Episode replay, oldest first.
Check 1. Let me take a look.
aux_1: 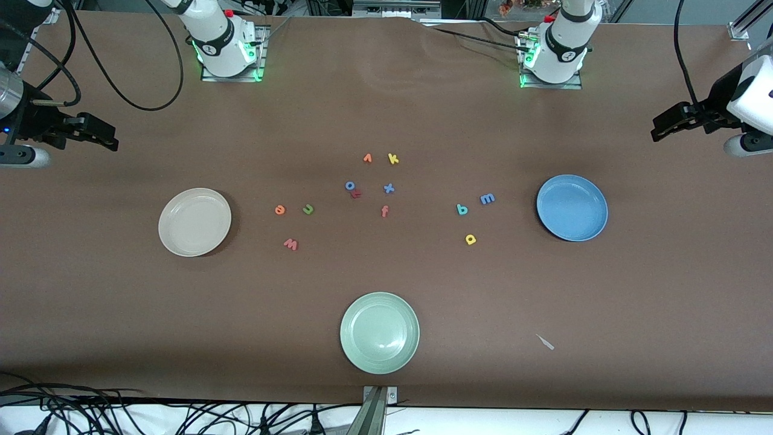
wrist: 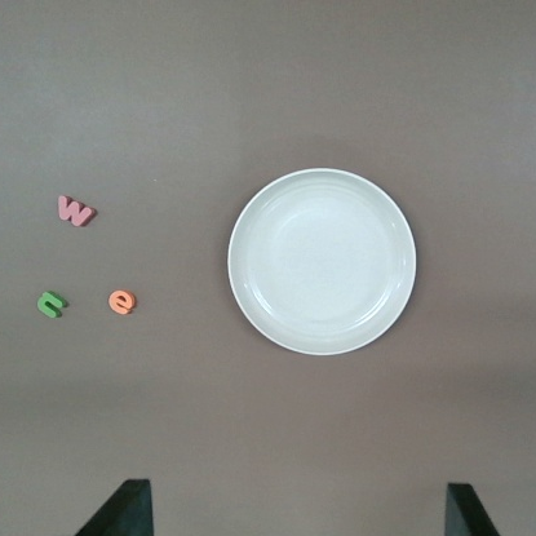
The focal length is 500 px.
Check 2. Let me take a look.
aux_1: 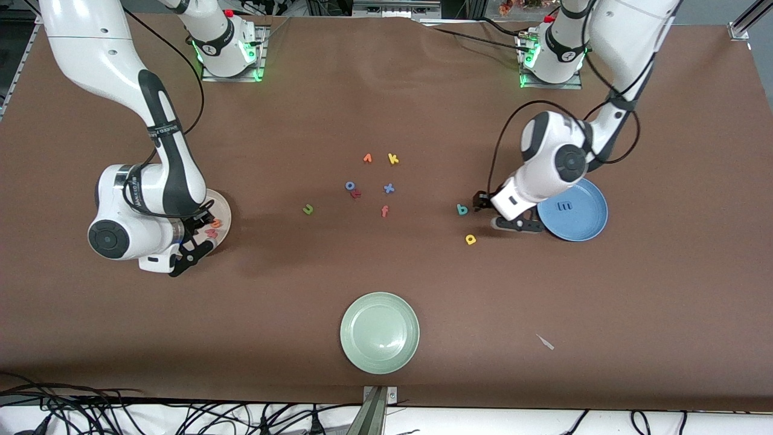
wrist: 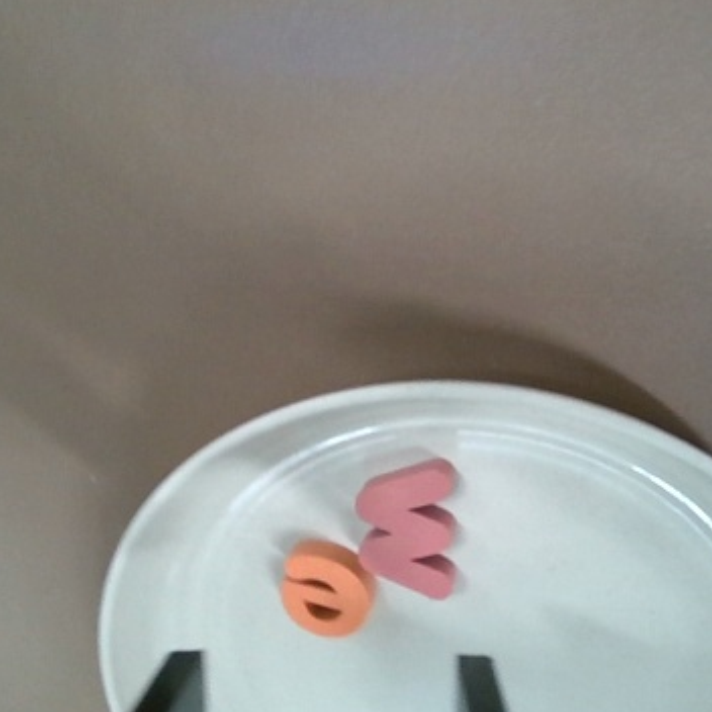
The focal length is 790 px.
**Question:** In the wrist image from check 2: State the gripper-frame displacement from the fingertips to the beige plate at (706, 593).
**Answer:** Move 8.8 cm right, 1.3 cm up and 2.5 cm forward.

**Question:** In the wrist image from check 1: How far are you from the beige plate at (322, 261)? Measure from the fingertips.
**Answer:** Something like 40.0 cm.

